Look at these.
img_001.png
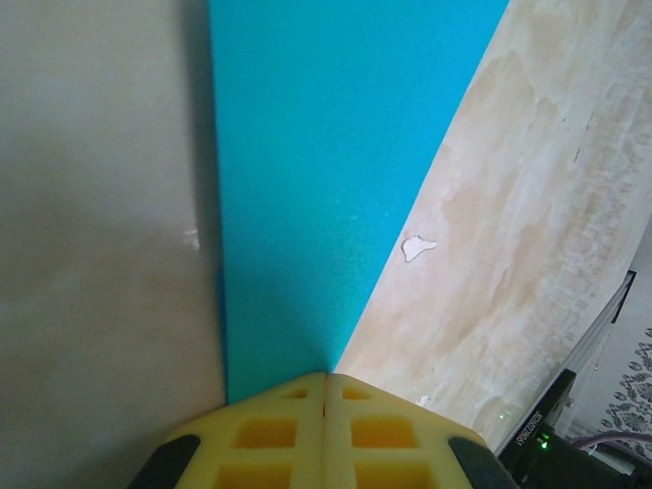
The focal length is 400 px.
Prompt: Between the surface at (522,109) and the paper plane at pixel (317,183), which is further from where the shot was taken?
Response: I think the surface at (522,109).

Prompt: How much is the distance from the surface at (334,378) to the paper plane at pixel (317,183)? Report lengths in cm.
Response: They're about 4.5cm apart.

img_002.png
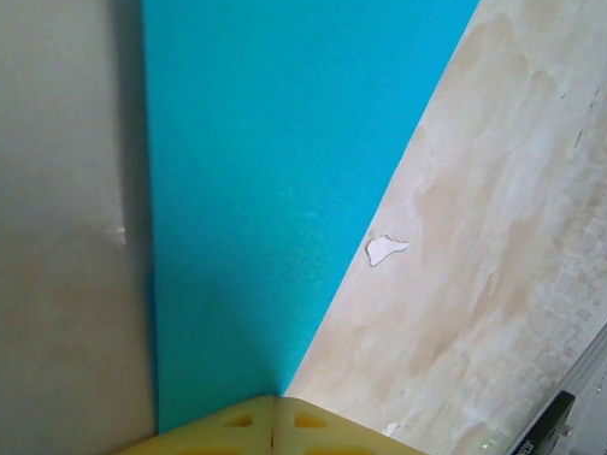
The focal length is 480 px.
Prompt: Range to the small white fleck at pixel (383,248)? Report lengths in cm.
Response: The camera is 10.3cm from the small white fleck at pixel (383,248).

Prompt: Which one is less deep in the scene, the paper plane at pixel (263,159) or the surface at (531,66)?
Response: Closer: the paper plane at pixel (263,159)

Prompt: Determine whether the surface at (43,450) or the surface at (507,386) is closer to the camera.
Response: The surface at (43,450) is closer.

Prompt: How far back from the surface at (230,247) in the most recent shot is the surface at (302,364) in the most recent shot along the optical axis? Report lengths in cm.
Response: About 3.0cm.

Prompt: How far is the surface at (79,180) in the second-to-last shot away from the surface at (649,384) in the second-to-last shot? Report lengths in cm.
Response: Roughly 71.0cm.

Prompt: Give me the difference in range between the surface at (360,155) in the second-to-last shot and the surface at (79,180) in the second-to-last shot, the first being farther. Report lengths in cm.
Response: My estimate is 2.4cm.

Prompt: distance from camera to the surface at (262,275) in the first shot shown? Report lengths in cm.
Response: About 6.5cm.

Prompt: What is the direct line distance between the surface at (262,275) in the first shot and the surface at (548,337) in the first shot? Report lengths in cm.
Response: Roughly 26.6cm.

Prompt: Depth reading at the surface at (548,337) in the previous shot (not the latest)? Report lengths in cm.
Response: The depth is 26.7cm.

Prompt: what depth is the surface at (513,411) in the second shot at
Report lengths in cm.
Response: Roughly 27.8cm.

